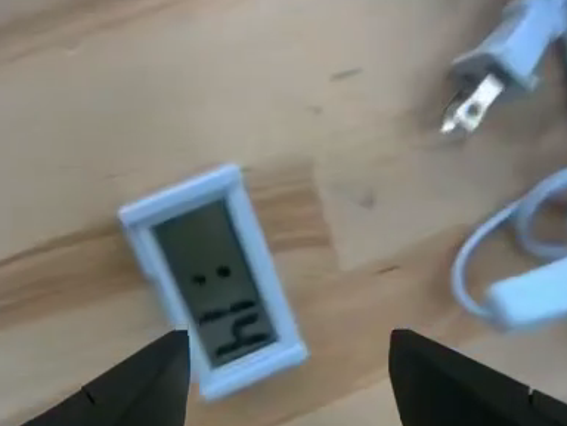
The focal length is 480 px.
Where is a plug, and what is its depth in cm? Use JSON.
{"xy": [493, 71], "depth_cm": 13.5}
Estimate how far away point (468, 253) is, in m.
0.160
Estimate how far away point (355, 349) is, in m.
0.164
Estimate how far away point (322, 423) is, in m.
0.169
